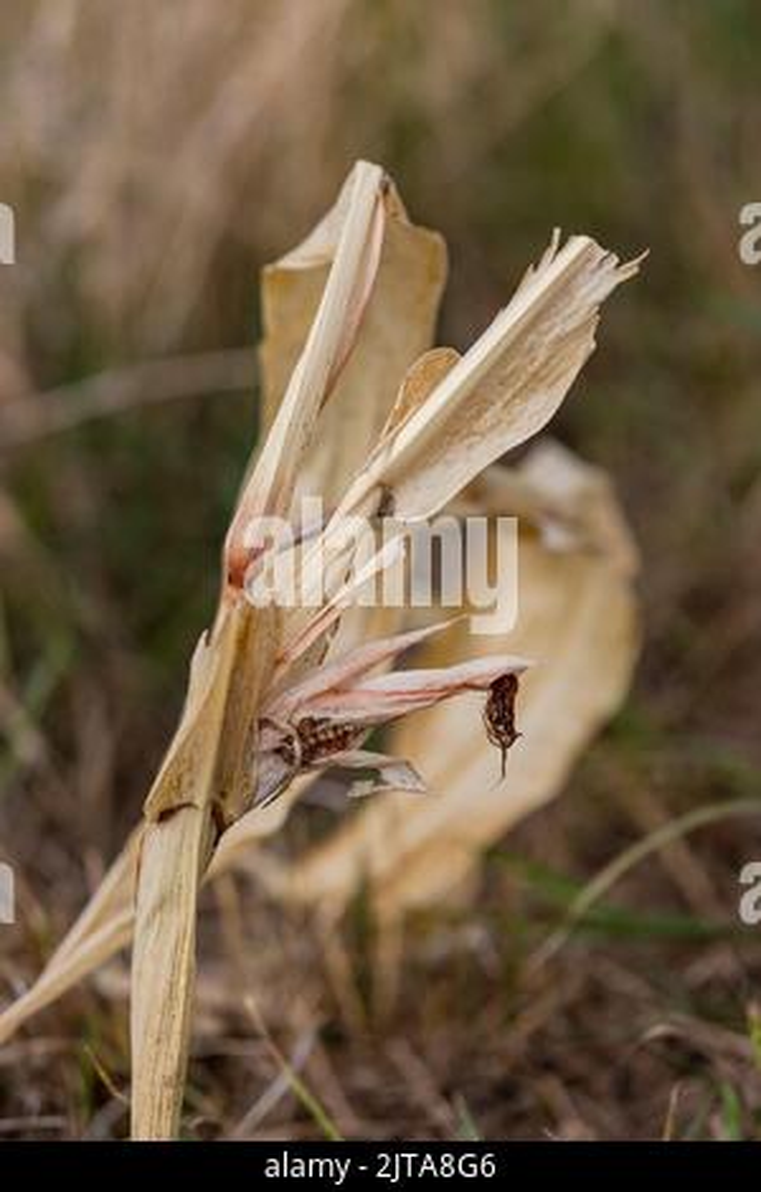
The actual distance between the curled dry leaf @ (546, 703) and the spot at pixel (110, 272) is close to 39.8cm.
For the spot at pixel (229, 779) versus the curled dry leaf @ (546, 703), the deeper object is the curled dry leaf @ (546, 703).
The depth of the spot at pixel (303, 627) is 75.1cm.
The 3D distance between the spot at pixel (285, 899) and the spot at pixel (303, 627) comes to 37.6cm.
